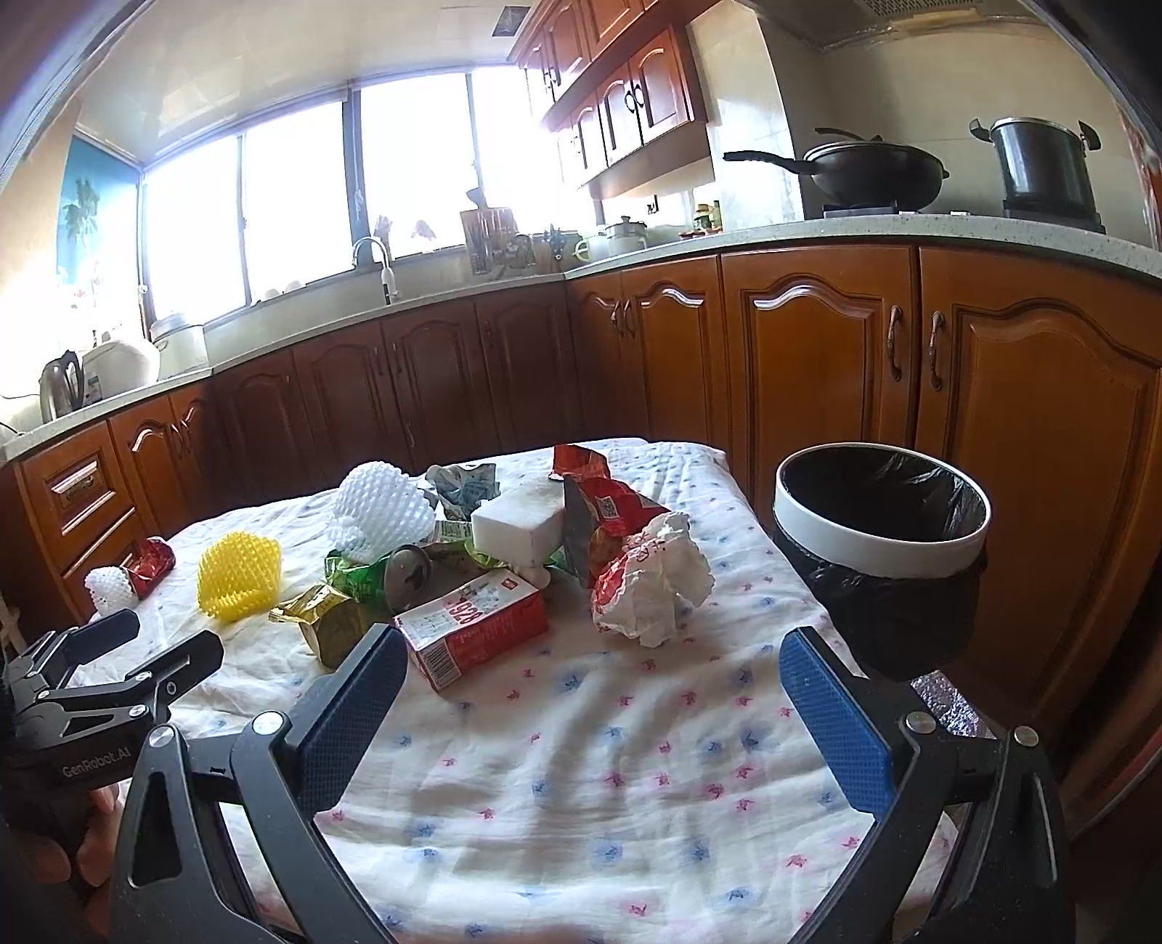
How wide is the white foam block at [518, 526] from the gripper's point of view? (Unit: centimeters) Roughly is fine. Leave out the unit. 6
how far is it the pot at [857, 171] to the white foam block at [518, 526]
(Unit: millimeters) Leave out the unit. 906
